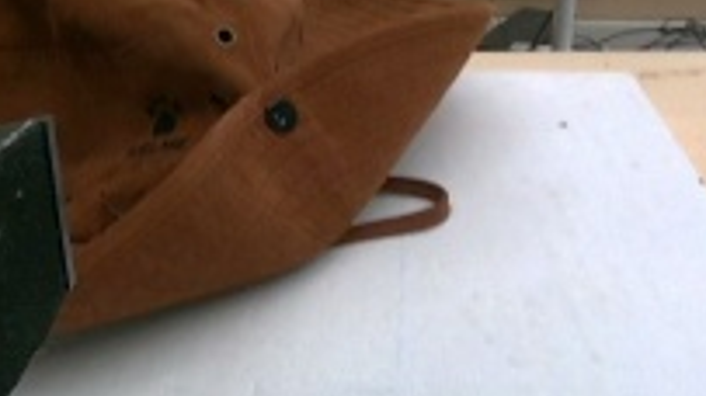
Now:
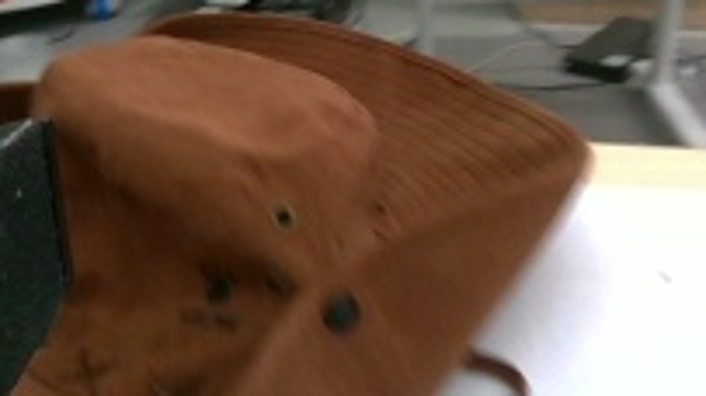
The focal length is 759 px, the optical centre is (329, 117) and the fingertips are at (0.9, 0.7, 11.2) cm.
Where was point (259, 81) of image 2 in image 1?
out of view
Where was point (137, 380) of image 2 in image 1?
[91, 205]
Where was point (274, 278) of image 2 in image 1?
[217, 93]
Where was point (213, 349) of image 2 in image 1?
[161, 164]
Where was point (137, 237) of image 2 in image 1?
[86, 91]
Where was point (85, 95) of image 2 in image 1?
out of view
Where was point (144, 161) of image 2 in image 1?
out of view
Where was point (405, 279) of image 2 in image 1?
[336, 90]
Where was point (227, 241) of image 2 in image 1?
[173, 58]
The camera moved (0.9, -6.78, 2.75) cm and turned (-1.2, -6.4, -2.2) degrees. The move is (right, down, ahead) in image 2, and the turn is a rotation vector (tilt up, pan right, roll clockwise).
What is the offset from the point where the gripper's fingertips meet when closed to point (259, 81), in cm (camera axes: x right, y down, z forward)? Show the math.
Same point in image 1: out of view, so can't triangulate
Depth ≈ 31.0 cm
Right of the camera = (x − centre x) × depth ÷ focal length = (259 − 329) × 31.0 ÷ 759 = -2.9 cm
Down from the camera = (y − centre y) × depth ÷ focal length = (81 − 117) × 31.0 ÷ 759 = -1.5 cm
Offset = (right, down, depth) − fingertips = (-2.9, -1.5, 31.0) − (0.9, 0.7, 11.2) = (-3.8, -2.2, 19.8) cm
Would closing now pinch that exact spot? no
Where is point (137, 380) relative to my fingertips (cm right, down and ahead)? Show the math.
Same point in image 1: (91, 205)
Lens distortion: small
Without the rotation = (91, 205) rotated by (1.2, 6.4, 2.2) degrees = (179, 179)
Shift in y = 179 − 380 = -201 px
Pixels from centre = 179 − 117 = 62 px
Depth = (focal length × move down − pixels from centre × move ahead) ÷ shift = (759 × (-6.78) − 62 × 2.75) ÷ (-201) = (-5146.02 − 170.5) ÷ (-201) = -5316.52 ÷ (-201) = 26.5 cm
Right of the camera = (x − centre x) × depth ÷ focal length = (137 − 329) × 26.5 ÷ 759 = -6.7 cm
Down from the camera = (y − centre y) × depth ÷ focal length = (380 − 117) × 26.5 ÷ 759 = 9.2 cm
Offset = (right, down, depth) − fingertips = (-6.7, 9.2, 26.5) − (0.9, 0.7, 11.2) = (-7.6, 8.5, 15.3) cm
Would closing now pinch that exact spot? no
